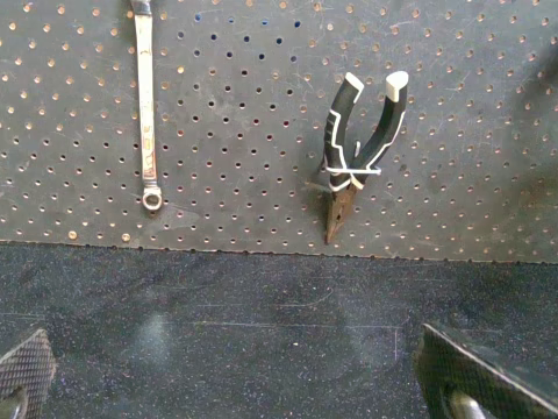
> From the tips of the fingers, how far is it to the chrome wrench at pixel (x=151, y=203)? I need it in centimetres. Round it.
28
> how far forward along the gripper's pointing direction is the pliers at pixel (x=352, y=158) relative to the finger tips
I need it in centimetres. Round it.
24
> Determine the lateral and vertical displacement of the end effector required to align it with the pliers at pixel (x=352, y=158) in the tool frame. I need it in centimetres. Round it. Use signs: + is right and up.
+9, -3
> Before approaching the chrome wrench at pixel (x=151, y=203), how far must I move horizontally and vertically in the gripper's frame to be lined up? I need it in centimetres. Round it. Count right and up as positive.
-9, -8
